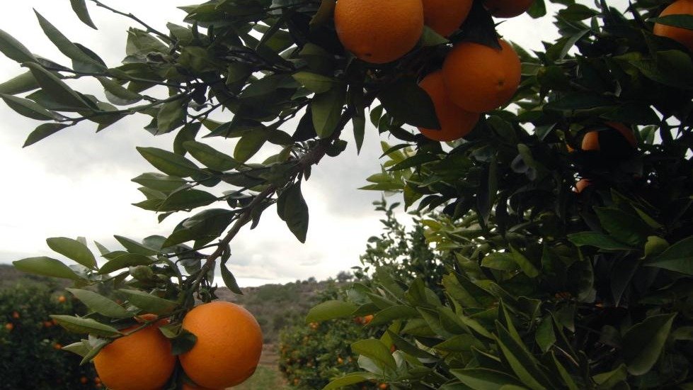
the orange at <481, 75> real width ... 3 inches
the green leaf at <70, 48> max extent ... 4 inches
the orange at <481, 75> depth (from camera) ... 24 inches
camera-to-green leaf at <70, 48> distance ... 26 inches
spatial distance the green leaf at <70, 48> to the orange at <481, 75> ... 16 inches
